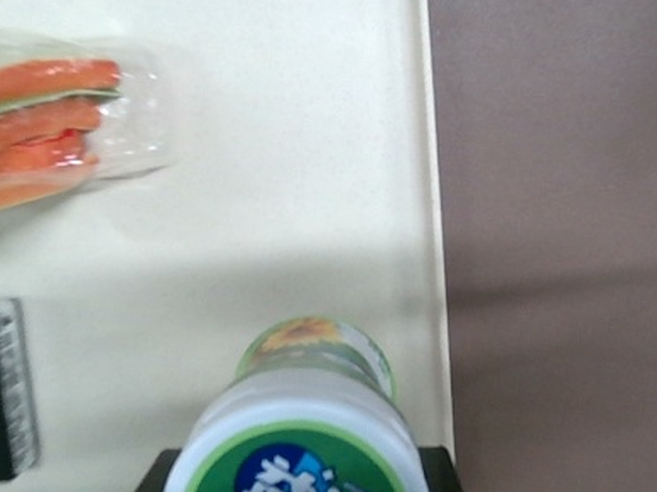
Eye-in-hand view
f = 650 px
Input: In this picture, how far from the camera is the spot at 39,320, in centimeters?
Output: 28.8 centimeters
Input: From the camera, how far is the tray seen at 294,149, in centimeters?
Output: 26.9 centimeters
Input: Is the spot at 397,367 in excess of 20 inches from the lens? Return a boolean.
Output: false
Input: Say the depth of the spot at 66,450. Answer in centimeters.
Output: 29.6 centimeters
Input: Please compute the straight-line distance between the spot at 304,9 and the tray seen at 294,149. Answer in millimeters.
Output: 56 millimeters
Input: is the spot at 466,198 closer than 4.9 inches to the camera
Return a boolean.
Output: false
